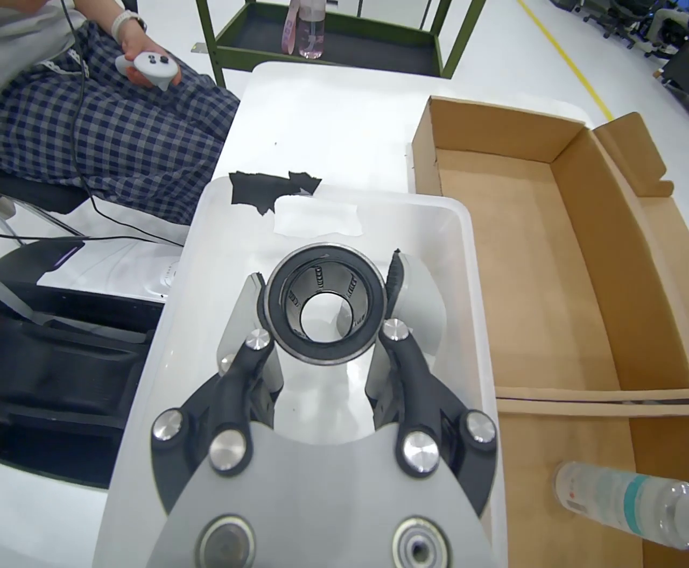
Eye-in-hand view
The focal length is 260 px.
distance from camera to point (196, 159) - 0.480 meters
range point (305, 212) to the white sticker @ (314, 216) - 0.008 meters
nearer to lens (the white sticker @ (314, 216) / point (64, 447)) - The white sticker @ (314, 216)
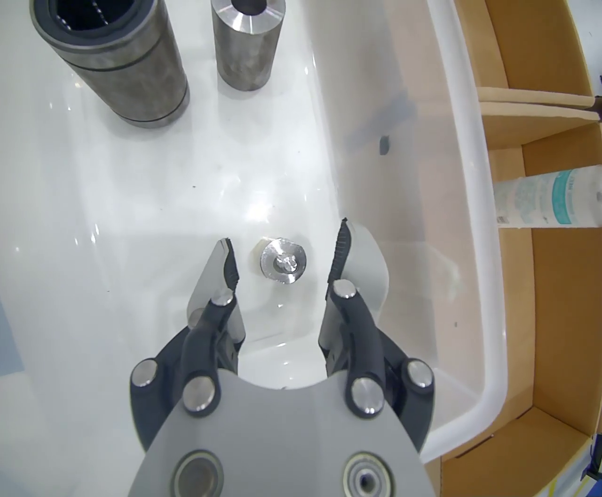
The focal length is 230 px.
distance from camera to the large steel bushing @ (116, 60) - 0.086 meters
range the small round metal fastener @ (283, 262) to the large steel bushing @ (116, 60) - 0.113 meters
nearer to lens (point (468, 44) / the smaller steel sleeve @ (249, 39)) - The smaller steel sleeve @ (249, 39)
